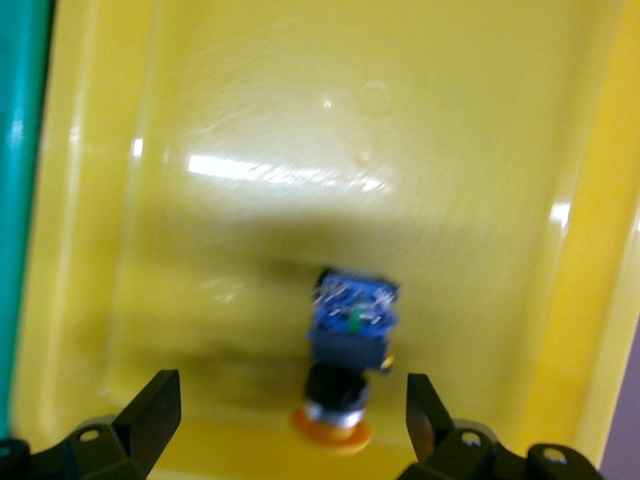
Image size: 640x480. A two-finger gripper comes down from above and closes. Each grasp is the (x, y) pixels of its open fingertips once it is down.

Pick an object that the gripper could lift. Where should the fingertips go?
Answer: [[280, 347], [408, 368]]

